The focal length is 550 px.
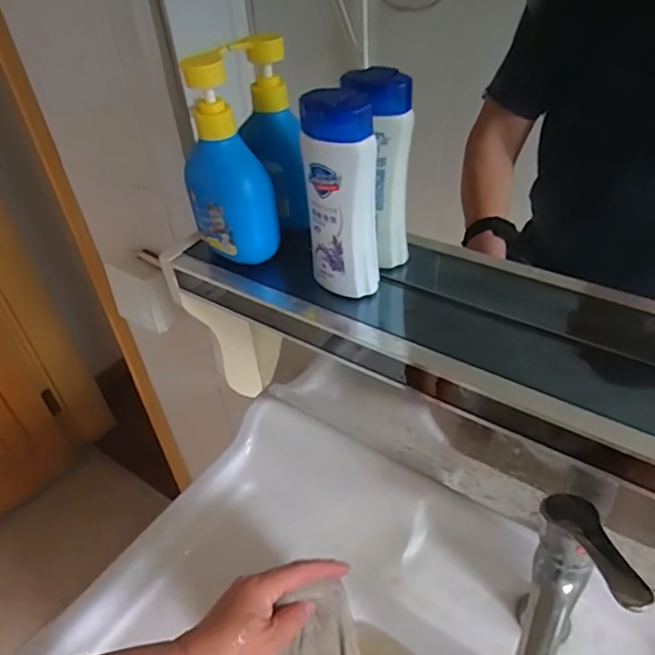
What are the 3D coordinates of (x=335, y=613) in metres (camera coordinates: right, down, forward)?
(0.007, 0.260, 0.498)

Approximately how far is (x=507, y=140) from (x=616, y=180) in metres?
0.201

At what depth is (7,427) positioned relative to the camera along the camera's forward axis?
1.515 meters

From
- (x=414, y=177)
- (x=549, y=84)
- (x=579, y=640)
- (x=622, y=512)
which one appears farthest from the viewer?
(x=414, y=177)

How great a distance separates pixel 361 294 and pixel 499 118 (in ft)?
1.633

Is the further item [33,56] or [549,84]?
[33,56]

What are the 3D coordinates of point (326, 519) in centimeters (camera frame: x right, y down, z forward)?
(-0.2, 23.2, 66.3)

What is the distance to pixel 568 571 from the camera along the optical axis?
0.445 m

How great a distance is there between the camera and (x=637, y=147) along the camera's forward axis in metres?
0.829

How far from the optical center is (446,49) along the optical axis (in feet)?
5.567

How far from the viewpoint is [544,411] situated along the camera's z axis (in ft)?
1.161

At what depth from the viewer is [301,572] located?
0.467 meters

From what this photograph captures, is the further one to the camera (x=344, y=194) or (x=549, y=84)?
(x=549, y=84)

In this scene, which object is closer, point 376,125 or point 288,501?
point 376,125

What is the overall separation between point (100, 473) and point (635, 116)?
1.666 meters

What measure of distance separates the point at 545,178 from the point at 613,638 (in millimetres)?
660

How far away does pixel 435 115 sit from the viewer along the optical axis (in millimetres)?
1912

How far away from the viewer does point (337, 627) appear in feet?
1.641

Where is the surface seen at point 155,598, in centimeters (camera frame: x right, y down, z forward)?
(-19.2, 30.1, 61.0)

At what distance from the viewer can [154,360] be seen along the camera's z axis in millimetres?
832

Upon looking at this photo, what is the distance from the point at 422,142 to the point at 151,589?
1.742 meters

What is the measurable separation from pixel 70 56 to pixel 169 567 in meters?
0.804

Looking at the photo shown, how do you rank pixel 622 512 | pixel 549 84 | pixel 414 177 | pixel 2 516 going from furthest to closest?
pixel 414 177, pixel 2 516, pixel 549 84, pixel 622 512
